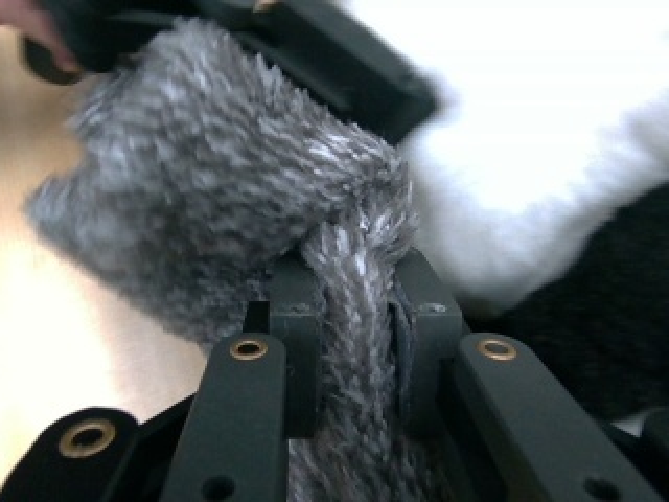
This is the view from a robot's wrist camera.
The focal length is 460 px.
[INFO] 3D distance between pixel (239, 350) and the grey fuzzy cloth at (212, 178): 3.4 centimeters
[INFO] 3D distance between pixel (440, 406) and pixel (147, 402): 11.8 centimeters
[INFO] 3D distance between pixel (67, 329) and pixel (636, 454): 17.7 centimeters
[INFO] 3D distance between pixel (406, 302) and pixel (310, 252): 2.1 centimeters
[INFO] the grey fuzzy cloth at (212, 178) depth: 8.6 centimeters
